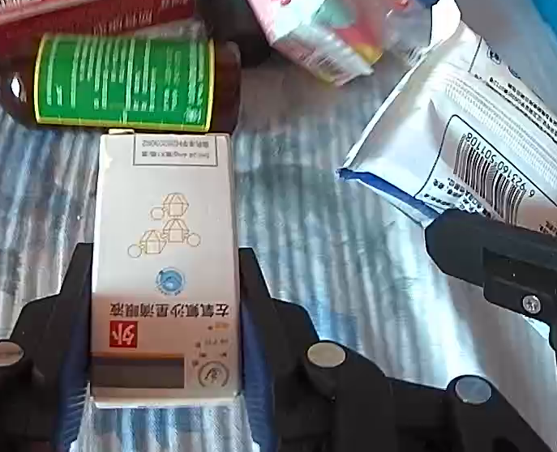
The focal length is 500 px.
1. Give me the depth of the point at (56, 149).
About 22.7 cm.
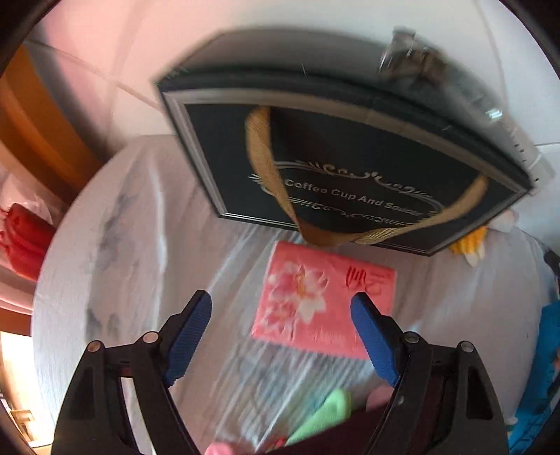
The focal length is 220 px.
2. Give me the depth of the point at (148, 266).
About 18.5 cm.
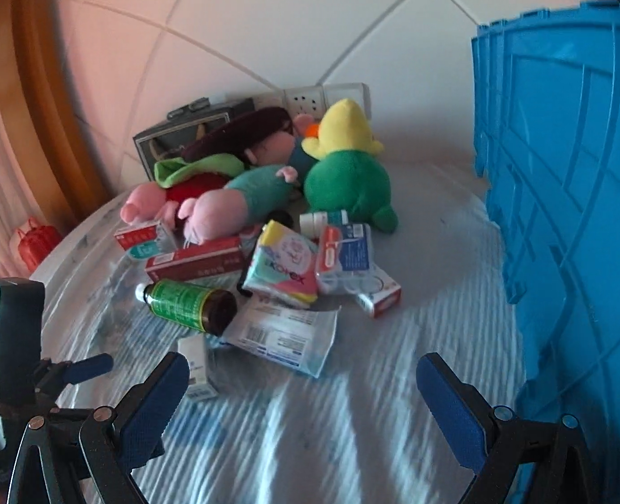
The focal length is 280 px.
3. Give me the depth of the point at (123, 267).
About 39.9 cm.
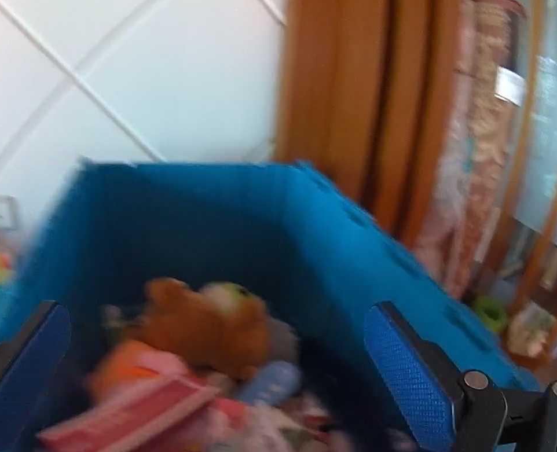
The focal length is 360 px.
4. Give me the depth of the point at (395, 197).
About 88.9 cm.
